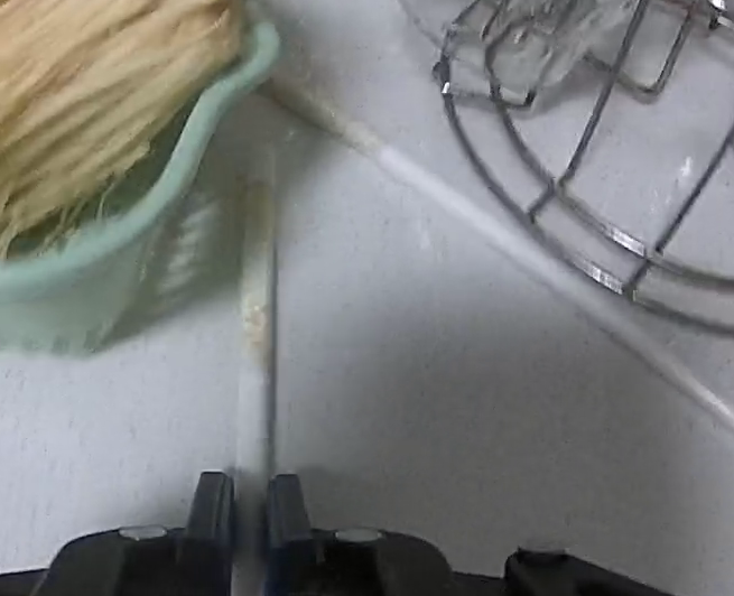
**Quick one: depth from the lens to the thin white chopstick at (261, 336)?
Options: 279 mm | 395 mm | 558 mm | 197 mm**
197 mm

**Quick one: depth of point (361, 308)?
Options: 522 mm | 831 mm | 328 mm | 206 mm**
206 mm

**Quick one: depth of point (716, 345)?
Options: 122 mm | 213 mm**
213 mm

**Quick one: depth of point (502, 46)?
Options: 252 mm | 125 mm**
252 mm

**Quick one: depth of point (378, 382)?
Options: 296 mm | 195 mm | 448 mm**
195 mm

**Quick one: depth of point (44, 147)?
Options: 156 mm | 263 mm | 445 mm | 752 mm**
156 mm

